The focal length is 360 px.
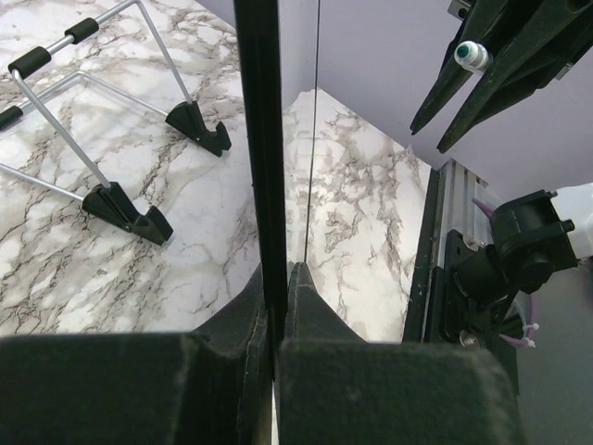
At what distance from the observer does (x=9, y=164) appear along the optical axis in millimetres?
302

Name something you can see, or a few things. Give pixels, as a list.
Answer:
- wire stand [103,177]

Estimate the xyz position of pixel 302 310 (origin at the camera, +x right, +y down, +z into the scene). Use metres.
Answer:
(0.001, 0.021, 0.093)

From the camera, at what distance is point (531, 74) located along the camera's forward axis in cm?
20.2

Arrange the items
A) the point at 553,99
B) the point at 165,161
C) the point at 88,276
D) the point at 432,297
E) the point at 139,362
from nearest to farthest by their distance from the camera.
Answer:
the point at 139,362 < the point at 88,276 < the point at 165,161 < the point at 432,297 < the point at 553,99

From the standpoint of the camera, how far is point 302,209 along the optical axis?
0.430 metres

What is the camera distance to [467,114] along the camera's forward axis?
0.182m

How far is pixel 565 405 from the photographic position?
438mm

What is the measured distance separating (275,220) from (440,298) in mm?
425

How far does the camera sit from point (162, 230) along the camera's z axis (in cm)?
31.1

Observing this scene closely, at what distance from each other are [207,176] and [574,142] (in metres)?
0.595

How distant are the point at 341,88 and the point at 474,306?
1.478 ft

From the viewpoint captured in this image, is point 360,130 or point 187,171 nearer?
point 187,171

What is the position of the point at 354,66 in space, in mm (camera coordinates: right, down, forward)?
(100, -289, 649)

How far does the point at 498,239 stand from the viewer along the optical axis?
1.360 feet

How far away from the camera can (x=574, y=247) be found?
1.183ft

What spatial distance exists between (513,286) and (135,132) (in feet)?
1.482

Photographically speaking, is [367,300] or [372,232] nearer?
[367,300]
